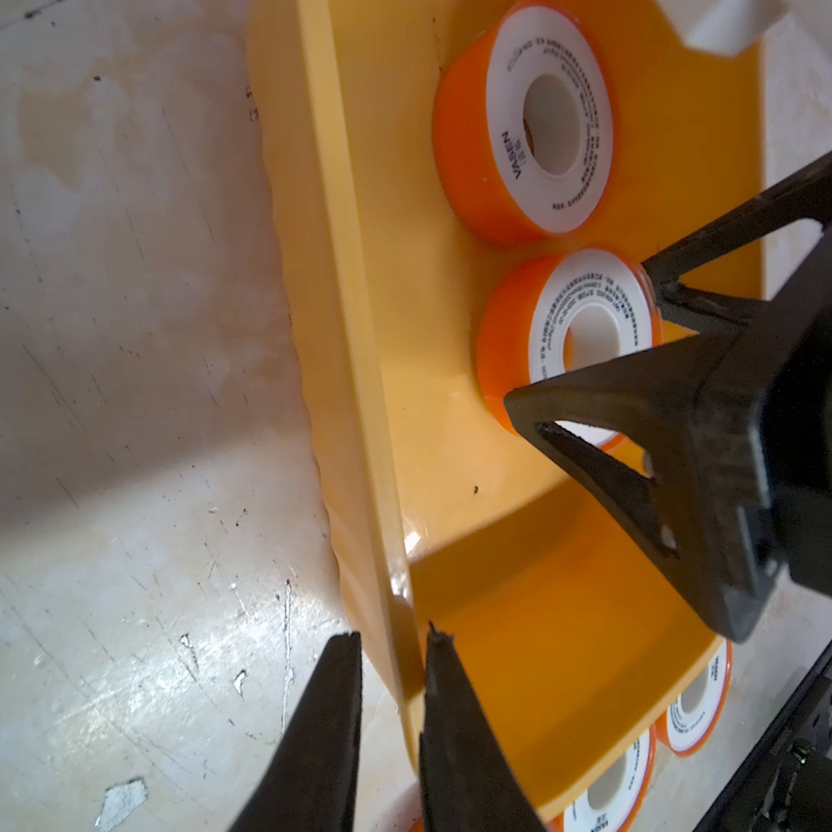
sideways move needed to align with the storage box near (359, 360)?
=> 0.4 cm left
fingertips to the storage box near (359, 360), forward component along the gripper's pointing direction only?
=> 1.4 cm
